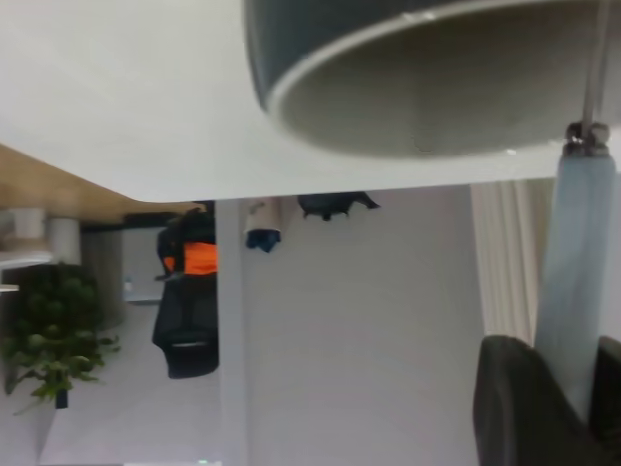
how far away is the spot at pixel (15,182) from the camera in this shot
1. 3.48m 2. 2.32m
1.
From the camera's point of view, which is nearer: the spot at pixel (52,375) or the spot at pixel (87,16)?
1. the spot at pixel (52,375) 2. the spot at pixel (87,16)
2.
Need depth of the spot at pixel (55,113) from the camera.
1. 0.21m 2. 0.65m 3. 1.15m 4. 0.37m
4.
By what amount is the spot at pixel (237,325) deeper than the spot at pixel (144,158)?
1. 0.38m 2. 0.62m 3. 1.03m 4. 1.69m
3.
